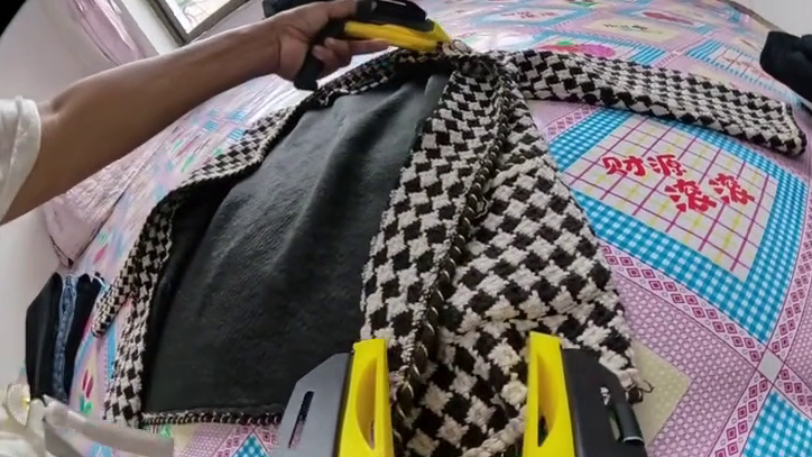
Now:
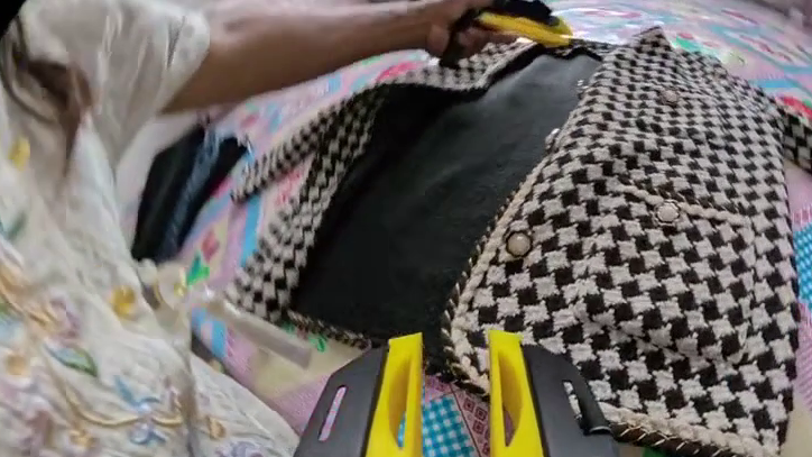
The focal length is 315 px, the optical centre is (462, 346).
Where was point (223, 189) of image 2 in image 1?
[87, 328]
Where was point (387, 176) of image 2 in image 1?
[187, 273]
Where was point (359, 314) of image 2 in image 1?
[179, 395]
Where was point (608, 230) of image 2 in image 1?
moved
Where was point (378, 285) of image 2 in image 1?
[187, 367]
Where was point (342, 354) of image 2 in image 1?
[176, 432]
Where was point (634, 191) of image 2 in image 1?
moved
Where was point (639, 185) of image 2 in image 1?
moved
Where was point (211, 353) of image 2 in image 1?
out of view
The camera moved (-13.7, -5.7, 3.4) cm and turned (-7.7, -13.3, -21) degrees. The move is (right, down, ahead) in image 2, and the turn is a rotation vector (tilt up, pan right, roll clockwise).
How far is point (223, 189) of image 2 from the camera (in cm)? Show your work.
Match in image 1: (87, 328)
Lens distortion: too large to triangulate
Depth ≈ 56.7 cm
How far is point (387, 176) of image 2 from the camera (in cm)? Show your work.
Match in image 1: (187, 273)
Lens distortion: too large to triangulate
Depth ≈ 34.5 cm
